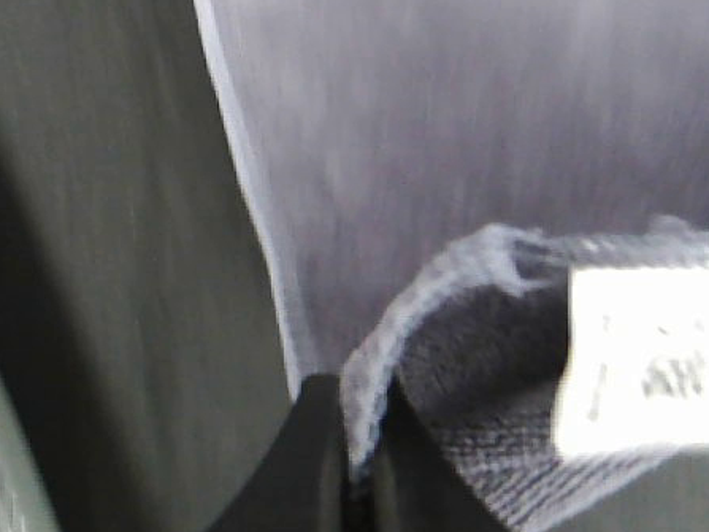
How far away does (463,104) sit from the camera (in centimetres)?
30.1

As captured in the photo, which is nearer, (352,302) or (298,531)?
(298,531)

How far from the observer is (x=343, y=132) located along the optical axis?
30.3 centimetres

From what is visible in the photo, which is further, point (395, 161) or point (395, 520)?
point (395, 161)

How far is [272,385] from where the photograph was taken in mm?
312

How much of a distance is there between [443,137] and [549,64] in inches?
1.93

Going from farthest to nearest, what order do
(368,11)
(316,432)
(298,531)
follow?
(368,11)
(316,432)
(298,531)

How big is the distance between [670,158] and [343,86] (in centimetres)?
12.8

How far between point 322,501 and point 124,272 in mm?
242

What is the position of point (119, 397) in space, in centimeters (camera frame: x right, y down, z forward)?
(-9.3, 5.2, 31.4)

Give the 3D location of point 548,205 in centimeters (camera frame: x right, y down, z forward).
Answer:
(7.5, -2.3, 30.3)

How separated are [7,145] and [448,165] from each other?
6.81 inches

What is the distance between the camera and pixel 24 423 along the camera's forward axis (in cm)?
31.6

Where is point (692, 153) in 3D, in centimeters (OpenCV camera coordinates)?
(12.9, -4.3, 30.0)

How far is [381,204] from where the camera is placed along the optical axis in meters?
0.30

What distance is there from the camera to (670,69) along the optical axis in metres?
0.30

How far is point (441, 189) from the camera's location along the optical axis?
0.30 metres

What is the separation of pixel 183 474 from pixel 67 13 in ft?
0.61

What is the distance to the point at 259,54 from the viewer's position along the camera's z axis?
301 mm

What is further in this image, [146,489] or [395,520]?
[146,489]

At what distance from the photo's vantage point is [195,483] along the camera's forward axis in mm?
316

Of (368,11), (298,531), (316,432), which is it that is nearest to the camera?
(298,531)
